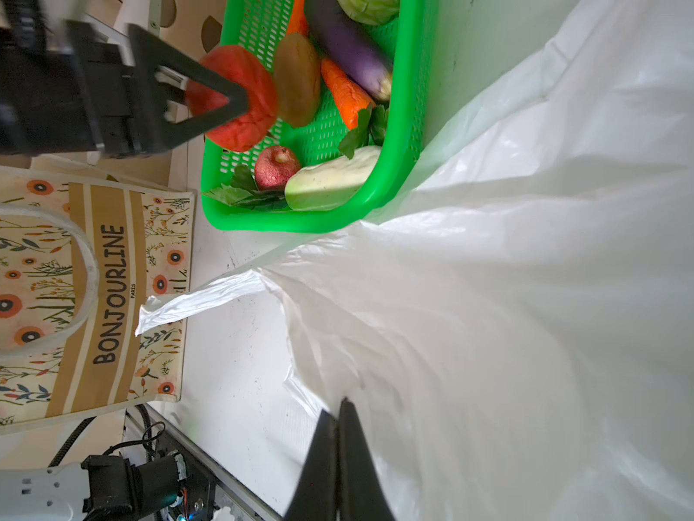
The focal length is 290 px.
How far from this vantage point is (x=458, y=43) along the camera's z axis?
0.255 metres

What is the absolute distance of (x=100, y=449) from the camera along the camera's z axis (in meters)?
0.624

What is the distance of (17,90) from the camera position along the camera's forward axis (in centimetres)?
14.7

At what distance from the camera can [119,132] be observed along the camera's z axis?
0.547 feet

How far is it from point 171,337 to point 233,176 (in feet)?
1.117

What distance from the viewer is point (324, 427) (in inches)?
3.18

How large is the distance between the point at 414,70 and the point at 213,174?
251 mm

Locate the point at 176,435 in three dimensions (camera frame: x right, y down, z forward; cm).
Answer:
(-29.2, 27.9, 49.6)

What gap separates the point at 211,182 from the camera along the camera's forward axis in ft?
1.079

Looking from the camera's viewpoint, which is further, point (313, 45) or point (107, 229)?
point (107, 229)

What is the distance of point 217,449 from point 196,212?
0.385 metres

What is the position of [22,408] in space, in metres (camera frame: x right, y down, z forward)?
(-0.423, 0.180, 0.371)

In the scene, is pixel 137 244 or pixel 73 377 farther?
pixel 137 244

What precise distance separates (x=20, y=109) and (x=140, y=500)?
18.26 inches

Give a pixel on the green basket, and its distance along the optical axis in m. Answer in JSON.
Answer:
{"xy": [298, 222], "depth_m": 0.223}

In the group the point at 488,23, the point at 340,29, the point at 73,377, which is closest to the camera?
the point at 488,23

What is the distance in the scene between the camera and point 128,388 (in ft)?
1.532

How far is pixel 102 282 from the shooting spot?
1.393 ft
